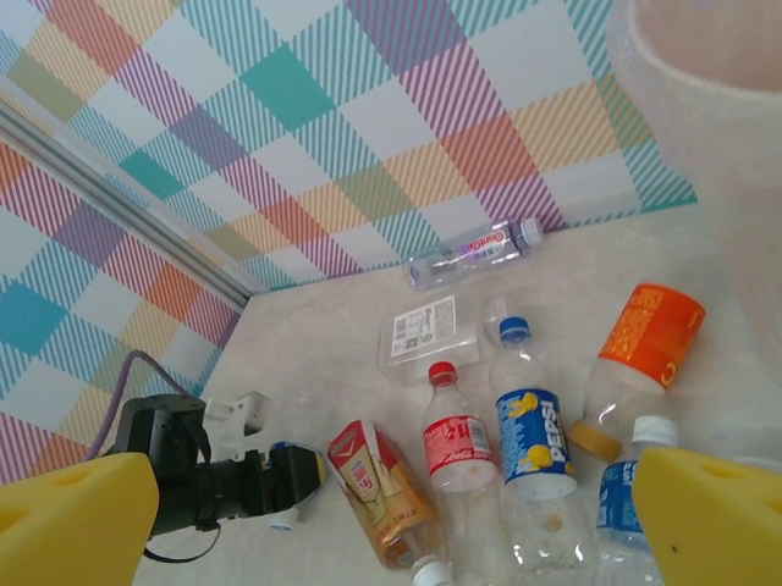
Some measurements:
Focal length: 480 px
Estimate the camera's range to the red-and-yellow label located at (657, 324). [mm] 384
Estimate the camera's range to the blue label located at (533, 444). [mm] 388
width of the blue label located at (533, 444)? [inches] 2.0
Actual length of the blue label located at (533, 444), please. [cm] 7.2
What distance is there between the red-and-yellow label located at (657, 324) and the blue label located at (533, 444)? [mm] 140
